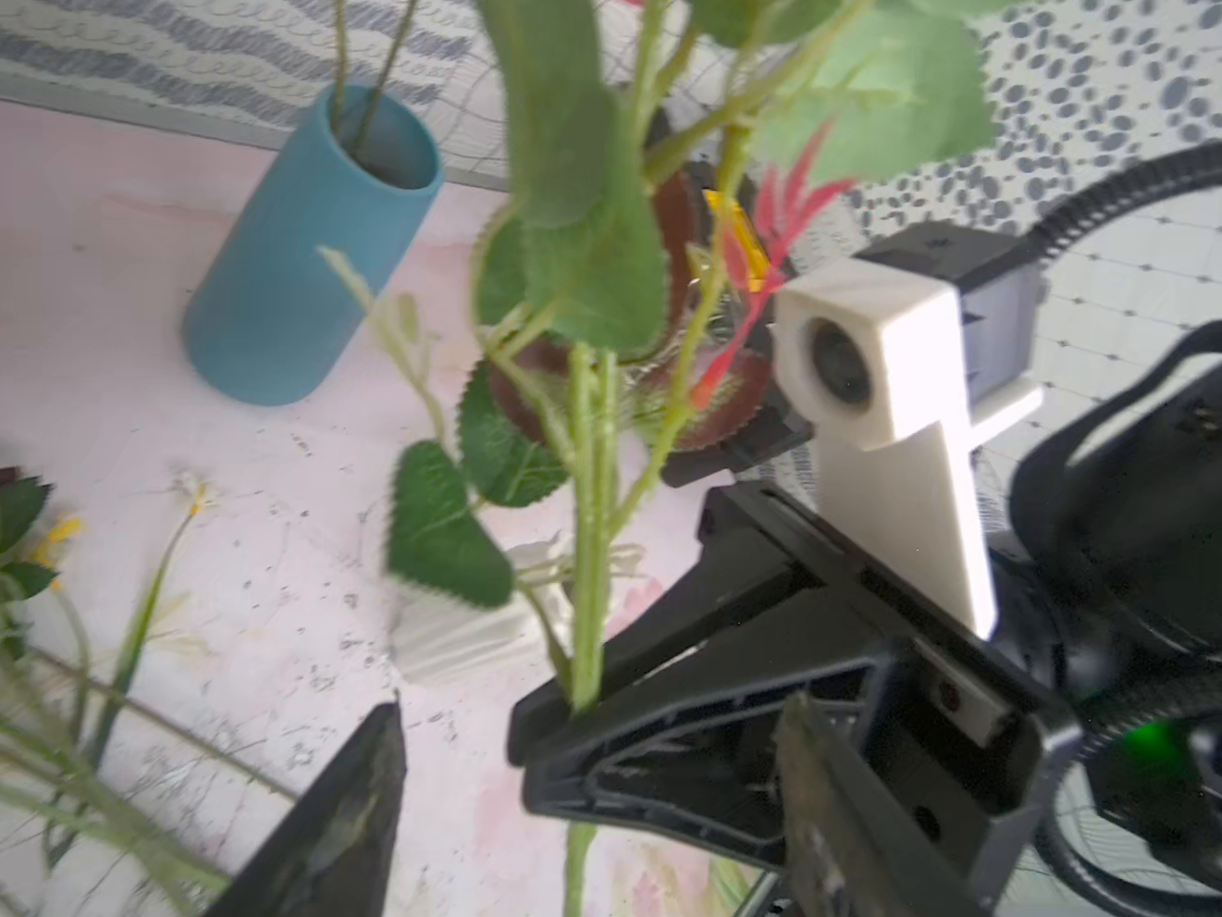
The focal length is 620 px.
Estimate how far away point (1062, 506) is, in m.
0.18
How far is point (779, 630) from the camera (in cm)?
14.6
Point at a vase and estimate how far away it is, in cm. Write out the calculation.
Position in the image: (275, 318)
Edges: (223, 391), (403, 105)
Apparent size = sqrt((403 - 223)^2 + (391 - 105)^2) = 338 px
Real size: about 21.2 cm
Distance from the camera = focal length * real size / apparent size = 620 * 21.2 / 338 = 38.9 cm
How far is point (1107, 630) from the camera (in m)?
0.17
